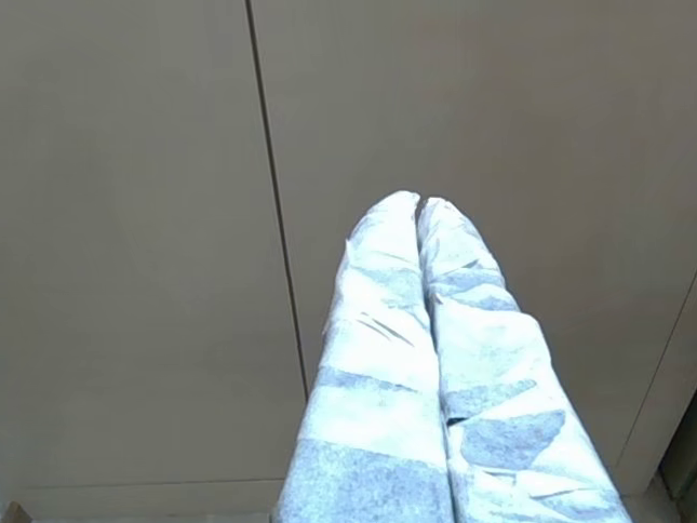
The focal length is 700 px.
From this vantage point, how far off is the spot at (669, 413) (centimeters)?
Roughly 96.7 centimeters.

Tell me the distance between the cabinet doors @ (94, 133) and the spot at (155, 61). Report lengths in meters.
Roughly 0.093 meters.

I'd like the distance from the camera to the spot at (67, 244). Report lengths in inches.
Roughly 27.6 inches.

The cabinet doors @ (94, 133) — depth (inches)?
Roughly 24.2 inches.

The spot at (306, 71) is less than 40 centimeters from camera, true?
No.

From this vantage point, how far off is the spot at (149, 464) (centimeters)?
Roughly 100.5 centimeters.

